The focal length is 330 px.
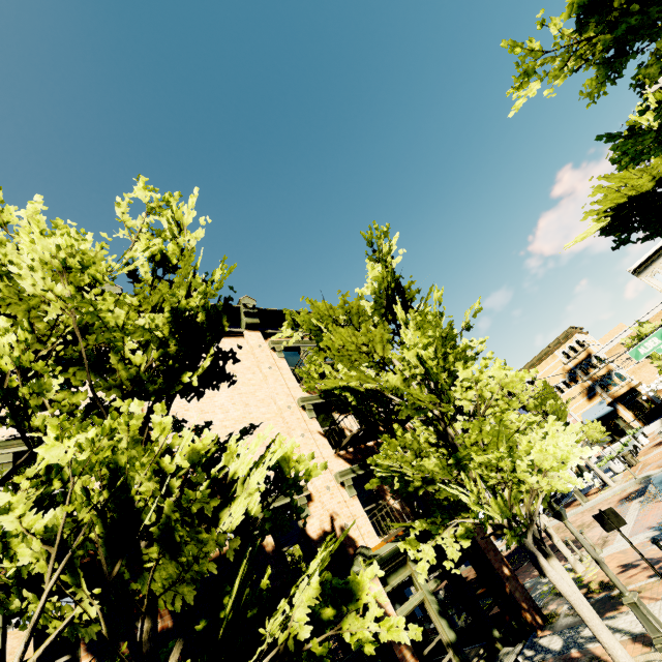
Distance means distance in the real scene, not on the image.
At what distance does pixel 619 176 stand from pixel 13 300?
16.5m

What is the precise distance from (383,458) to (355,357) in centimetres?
276

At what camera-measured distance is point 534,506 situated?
295 inches

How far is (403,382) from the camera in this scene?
781 centimetres

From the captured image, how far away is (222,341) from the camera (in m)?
13.0

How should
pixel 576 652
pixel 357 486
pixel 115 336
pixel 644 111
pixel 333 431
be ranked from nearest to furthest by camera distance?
1. pixel 115 336
2. pixel 644 111
3. pixel 576 652
4. pixel 333 431
5. pixel 357 486

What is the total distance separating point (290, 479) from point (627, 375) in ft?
147

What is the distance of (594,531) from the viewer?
16.1 metres

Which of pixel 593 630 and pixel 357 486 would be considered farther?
pixel 357 486

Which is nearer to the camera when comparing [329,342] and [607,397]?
[329,342]

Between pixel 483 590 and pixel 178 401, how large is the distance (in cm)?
1918

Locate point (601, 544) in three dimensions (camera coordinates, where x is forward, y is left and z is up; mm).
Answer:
(13938, -11390, -8994)

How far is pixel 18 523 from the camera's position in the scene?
8.74ft

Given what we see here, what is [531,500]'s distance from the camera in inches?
272

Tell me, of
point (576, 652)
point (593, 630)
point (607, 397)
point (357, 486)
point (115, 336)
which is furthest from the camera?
point (607, 397)

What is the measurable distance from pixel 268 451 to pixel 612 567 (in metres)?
13.8

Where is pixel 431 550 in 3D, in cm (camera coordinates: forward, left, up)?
(680, -207, -452)

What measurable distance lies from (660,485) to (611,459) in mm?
8999

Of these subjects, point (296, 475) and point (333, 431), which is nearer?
point (296, 475)

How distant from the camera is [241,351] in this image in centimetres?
1309

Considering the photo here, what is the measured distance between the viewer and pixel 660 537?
1114 centimetres

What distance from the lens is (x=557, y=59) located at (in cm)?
639

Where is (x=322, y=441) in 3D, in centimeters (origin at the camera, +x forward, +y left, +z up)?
(1172, 31, -390)
